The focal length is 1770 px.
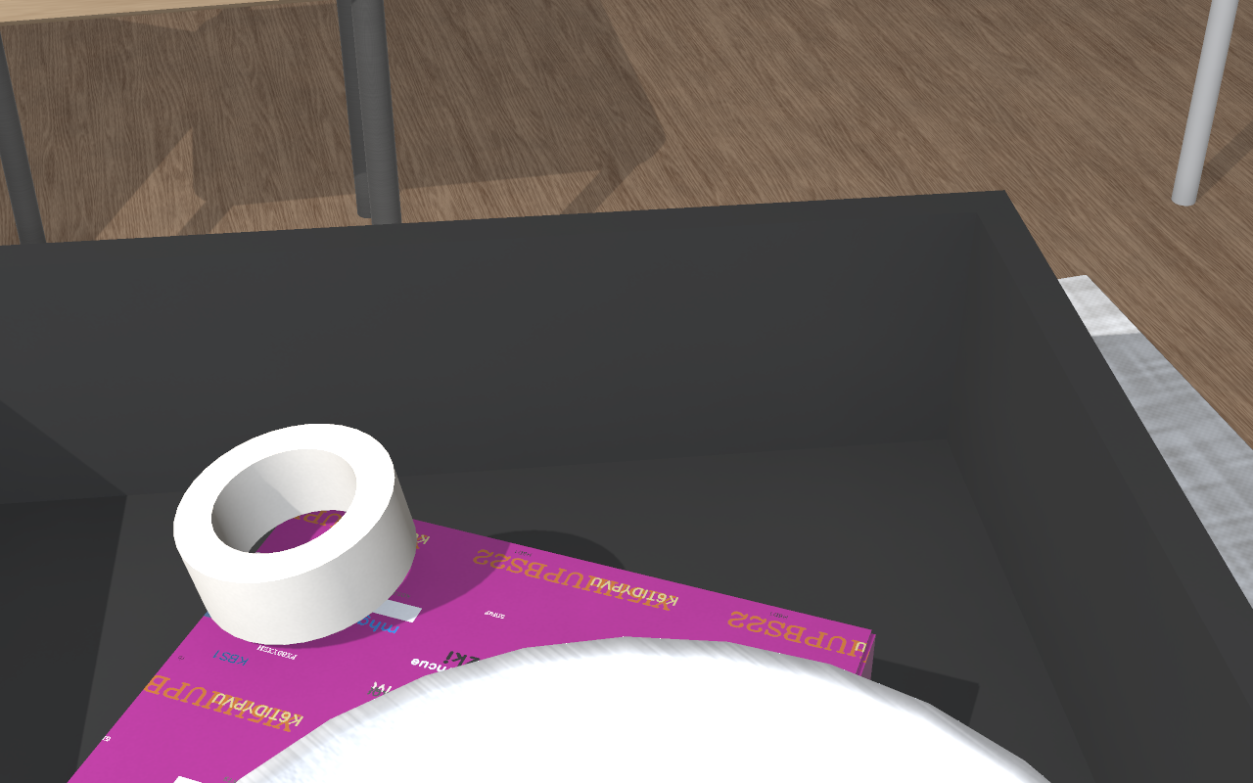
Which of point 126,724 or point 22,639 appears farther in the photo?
point 22,639

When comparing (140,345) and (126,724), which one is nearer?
(126,724)

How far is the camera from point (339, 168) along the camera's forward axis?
2.16 meters

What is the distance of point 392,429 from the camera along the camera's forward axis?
466 millimetres

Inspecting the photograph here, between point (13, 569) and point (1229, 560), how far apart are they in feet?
1.01

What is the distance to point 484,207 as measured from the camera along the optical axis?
6.821ft

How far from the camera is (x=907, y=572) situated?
44.4 cm

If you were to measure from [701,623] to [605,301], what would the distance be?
103 mm

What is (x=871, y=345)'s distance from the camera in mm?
468

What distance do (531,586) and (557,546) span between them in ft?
0.20

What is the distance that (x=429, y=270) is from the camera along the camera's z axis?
439 mm

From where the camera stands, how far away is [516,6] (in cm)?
256.0

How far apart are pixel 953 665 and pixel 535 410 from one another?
12.8cm

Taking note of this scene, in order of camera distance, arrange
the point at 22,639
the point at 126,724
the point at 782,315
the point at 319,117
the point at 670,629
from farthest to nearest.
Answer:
the point at 319,117
the point at 782,315
the point at 22,639
the point at 670,629
the point at 126,724

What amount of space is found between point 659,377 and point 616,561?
0.169 feet

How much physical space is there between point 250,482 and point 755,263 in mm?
140

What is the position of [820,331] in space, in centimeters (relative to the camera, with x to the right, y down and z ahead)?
(5.1, -1.6, 46.3)

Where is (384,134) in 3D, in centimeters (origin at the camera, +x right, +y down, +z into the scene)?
(-21.7, -23.0, 158.3)

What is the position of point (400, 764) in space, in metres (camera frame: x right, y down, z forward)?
(-0.034, 0.056, 0.267)

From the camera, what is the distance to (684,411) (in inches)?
18.64

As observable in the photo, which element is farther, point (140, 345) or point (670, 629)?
point (140, 345)

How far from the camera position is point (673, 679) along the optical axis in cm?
26.7

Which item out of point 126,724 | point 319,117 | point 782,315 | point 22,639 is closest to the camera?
point 126,724
